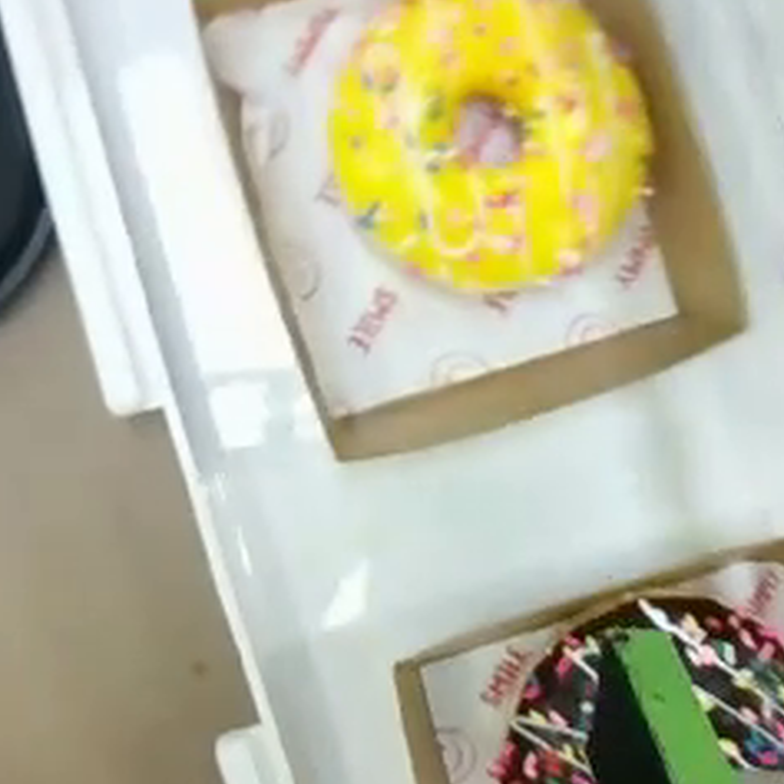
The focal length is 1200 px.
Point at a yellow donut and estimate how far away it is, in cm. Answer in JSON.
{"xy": [521, 47], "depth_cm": 33.4}
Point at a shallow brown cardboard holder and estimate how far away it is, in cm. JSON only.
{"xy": [540, 385], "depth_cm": 34.7}
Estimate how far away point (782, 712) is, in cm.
32.2
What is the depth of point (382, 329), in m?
0.360
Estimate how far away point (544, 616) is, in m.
0.338
